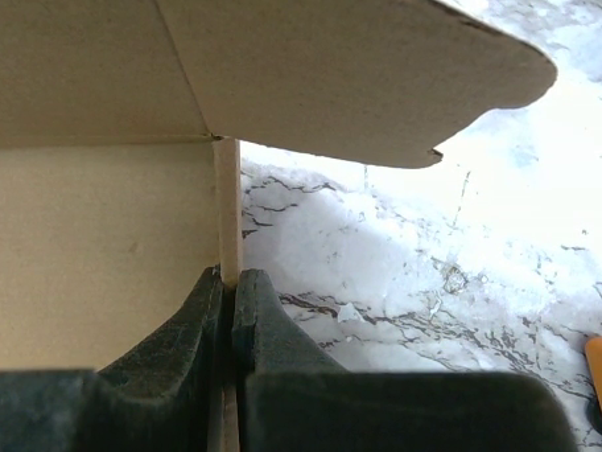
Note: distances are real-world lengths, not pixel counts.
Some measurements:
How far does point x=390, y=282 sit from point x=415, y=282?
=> 1.0 cm
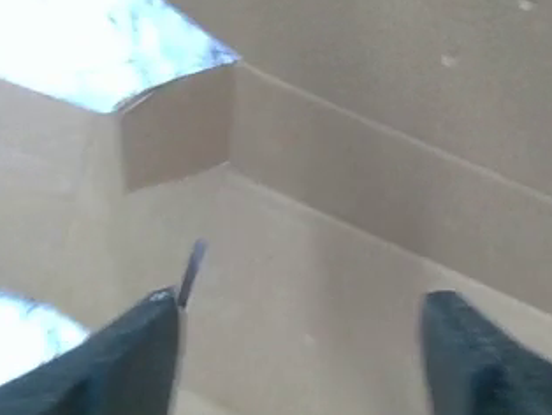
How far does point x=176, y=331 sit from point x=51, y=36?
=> 22.8 cm
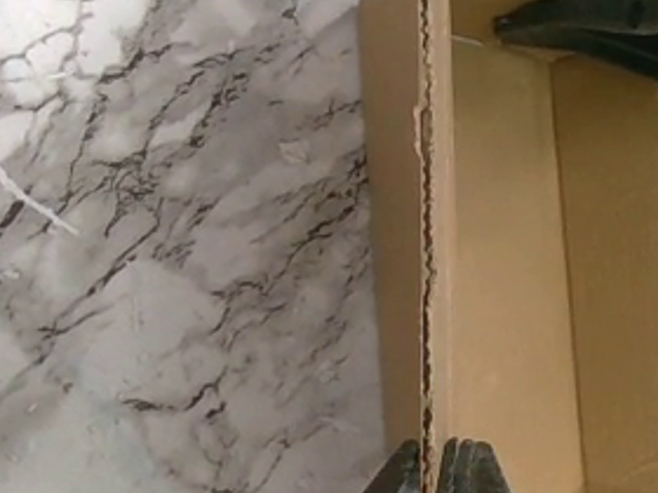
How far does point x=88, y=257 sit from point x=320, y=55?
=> 10.1 cm
